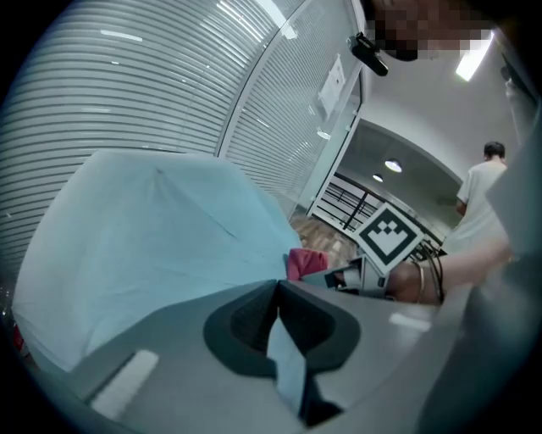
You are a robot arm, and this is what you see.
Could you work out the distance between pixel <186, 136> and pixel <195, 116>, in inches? 3.0 inches
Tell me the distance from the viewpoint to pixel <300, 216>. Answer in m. 2.146 metres
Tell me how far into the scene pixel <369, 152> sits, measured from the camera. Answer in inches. 108.6 inches
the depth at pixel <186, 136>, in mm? 350 millimetres
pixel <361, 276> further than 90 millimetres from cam yes
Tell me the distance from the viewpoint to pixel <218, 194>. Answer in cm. 20.1 centimetres
